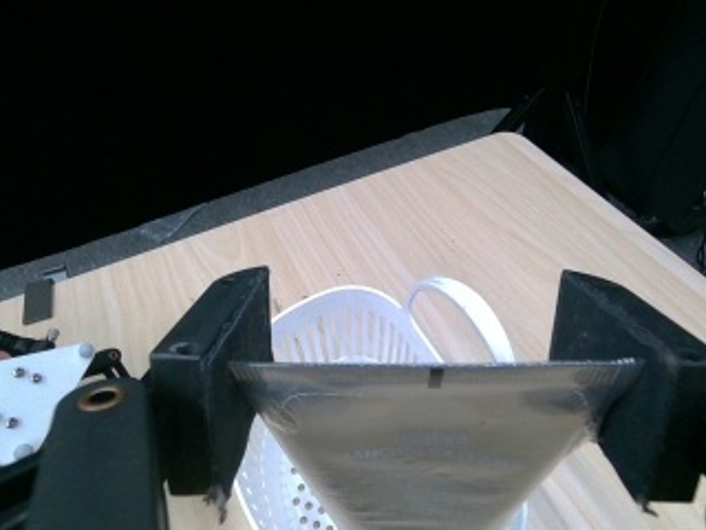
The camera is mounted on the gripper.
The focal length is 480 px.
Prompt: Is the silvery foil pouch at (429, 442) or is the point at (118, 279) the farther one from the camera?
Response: the point at (118, 279)

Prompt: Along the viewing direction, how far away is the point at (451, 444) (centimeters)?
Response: About 7.2 cm.

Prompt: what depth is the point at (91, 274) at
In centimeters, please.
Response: Estimated at 43.1 cm.

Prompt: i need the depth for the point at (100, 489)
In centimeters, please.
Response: Looks like 5.0 cm.

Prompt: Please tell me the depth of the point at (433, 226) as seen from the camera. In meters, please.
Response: Its depth is about 0.459 m.

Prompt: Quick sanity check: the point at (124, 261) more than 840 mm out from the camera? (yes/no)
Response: No.

